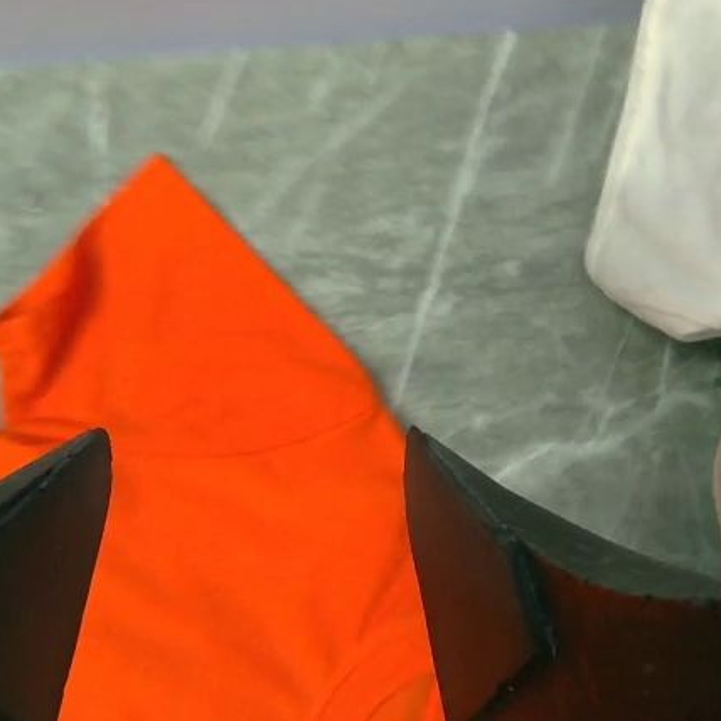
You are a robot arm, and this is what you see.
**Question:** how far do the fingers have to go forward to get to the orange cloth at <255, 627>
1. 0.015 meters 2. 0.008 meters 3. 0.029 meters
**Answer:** 3.

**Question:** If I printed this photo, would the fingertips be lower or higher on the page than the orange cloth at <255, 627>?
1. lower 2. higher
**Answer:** 2.

